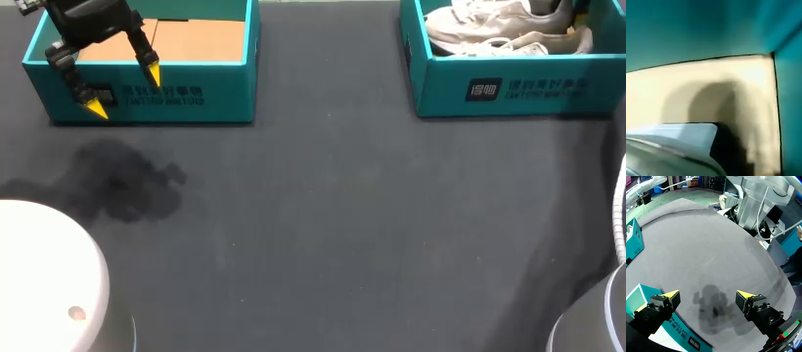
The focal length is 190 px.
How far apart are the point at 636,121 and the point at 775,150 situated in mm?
121

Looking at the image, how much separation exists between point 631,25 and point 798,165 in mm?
133

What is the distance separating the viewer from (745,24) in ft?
0.323

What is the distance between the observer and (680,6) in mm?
76

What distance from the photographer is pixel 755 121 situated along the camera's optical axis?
0.484ft

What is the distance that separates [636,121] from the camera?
0.485 ft

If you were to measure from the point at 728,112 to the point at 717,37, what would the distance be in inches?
2.46

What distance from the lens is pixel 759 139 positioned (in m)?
0.146

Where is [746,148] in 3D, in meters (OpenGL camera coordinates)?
(0.026, -0.049, -0.145)

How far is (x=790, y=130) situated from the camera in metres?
0.125

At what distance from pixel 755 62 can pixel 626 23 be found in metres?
0.107

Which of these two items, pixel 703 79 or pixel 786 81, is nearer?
pixel 786 81

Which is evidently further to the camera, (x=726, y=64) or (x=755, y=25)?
(x=726, y=64)

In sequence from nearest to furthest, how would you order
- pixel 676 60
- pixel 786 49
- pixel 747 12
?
pixel 747 12
pixel 786 49
pixel 676 60

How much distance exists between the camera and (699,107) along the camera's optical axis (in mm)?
149

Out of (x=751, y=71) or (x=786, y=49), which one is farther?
(x=751, y=71)

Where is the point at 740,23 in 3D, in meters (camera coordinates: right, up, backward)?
(0.014, 0.036, -0.097)

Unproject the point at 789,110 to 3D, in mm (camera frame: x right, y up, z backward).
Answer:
(54, -15, -126)

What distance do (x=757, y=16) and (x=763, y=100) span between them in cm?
7.9

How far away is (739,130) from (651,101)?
2.98 inches

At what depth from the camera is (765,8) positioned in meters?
0.082

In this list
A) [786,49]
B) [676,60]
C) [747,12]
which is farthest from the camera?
[676,60]

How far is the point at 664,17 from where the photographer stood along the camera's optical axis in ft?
0.273
